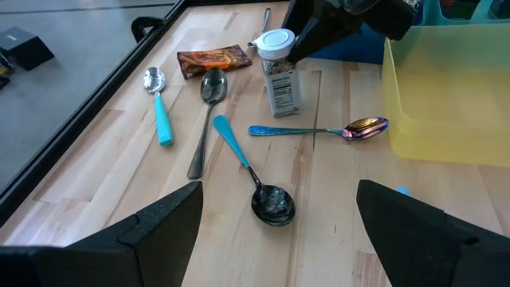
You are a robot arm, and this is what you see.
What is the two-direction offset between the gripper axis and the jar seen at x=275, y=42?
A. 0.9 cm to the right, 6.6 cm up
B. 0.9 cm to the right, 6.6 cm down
A
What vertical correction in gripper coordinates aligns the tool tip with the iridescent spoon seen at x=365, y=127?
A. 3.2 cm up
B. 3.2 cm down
B
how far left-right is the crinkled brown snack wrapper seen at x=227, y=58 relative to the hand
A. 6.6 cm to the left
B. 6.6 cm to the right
A
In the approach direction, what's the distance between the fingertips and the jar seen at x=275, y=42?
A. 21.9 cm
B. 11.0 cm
A
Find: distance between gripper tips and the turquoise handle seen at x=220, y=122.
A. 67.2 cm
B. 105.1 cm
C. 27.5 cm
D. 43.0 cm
C
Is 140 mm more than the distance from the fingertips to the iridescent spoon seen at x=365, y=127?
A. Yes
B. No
B
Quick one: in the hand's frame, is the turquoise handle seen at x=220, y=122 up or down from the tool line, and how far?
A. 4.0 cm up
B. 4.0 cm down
B
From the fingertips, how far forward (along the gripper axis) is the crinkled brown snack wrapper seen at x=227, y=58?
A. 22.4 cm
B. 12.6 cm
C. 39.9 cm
C
